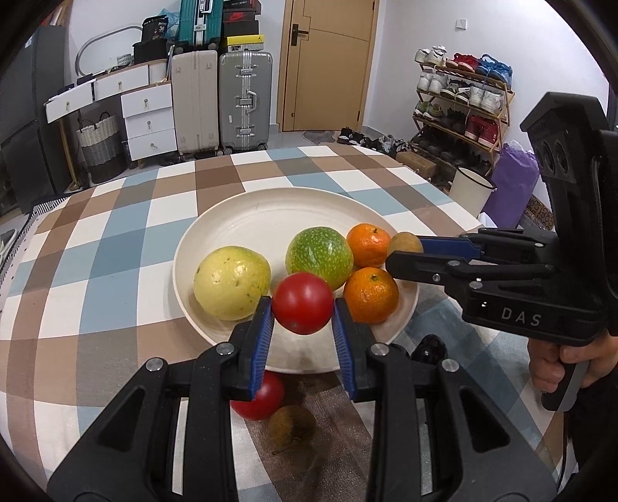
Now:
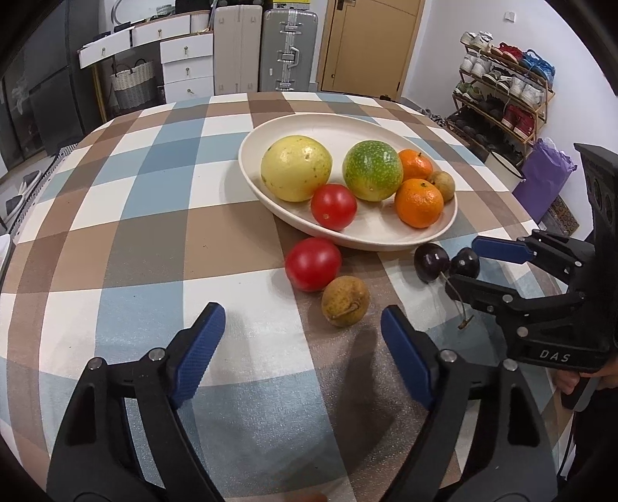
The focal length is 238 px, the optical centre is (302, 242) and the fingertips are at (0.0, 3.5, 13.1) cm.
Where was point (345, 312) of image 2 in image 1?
[287, 446]
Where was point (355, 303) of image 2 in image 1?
[296, 438]
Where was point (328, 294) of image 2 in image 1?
[271, 426]
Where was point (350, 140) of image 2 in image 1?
[298, 215]
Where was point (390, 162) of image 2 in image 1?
[337, 251]
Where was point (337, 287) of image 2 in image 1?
[278, 422]
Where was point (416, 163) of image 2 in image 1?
[372, 241]
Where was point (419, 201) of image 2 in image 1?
[369, 298]
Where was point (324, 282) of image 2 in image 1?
[267, 413]
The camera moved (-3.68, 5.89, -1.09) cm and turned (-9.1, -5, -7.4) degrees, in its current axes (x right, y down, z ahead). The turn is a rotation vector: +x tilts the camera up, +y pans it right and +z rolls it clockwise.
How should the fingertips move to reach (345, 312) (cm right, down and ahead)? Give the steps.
Match in image 1: (287, 446)
Lens distortion: too large to triangulate
Estimated depth ~ 12.7 cm
Right of the camera ~ 2.4 cm
Down from the camera ~ 3.9 cm
From the fingertips = (right, down, depth) - fingertips = (2.4, 3.9, 12.7) - (0.0, 3.5, 13.1) = (2.4, 0.4, -0.4) cm
Between the fingers? maybe
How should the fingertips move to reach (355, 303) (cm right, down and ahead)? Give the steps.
Match in image 1: (296, 438)
Lens distortion: too large to triangulate
Estimated depth ~ 12.8 cm
Right of the camera ~ 3.0 cm
Down from the camera ~ 3.4 cm
From the fingertips = (right, down, depth) - fingertips = (3.0, 3.4, 12.8) - (0.0, 3.5, 13.1) = (3.0, -0.1, -0.3) cm
Between the fingers? maybe
